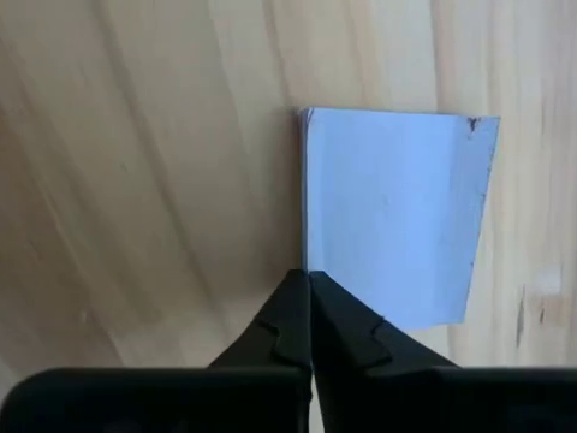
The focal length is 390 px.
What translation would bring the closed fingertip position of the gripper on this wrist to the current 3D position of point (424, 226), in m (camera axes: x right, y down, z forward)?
(0.036, -0.016, 0.014)

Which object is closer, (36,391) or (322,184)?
(36,391)

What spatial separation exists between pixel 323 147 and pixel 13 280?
0.259 feet

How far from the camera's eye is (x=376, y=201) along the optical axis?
4.49 inches

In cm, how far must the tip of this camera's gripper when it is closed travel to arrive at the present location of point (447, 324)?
6.5

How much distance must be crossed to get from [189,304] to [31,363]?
0.038 m

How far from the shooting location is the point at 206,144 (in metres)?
0.095

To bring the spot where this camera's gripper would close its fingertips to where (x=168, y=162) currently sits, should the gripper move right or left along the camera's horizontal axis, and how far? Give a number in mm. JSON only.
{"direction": "left", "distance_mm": 35}

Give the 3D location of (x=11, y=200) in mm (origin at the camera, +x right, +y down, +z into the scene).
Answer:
(-57, -3, 77)

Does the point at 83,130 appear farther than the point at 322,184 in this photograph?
No

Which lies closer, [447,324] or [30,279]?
[30,279]

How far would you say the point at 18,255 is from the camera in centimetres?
8.0

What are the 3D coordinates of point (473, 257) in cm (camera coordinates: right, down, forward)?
(6.3, 1.4, 13.5)

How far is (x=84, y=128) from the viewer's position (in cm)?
8.0

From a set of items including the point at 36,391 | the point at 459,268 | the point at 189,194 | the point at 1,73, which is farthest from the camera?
the point at 459,268

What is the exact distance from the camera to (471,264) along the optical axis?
13.6 cm

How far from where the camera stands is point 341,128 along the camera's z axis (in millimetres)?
105

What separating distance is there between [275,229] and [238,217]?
11 millimetres

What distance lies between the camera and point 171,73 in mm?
87

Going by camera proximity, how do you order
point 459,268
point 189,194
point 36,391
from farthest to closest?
point 459,268, point 189,194, point 36,391

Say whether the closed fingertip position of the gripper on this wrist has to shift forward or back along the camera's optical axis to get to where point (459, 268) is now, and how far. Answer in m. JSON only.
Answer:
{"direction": "forward", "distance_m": 0.024}

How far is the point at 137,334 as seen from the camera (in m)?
0.097

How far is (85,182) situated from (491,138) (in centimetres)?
12.0

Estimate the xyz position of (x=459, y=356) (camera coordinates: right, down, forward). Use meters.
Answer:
(0.066, 0.054, 0.151)

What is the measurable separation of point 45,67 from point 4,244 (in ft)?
0.122

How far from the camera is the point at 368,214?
11.4cm

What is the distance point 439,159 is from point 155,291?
9.1cm
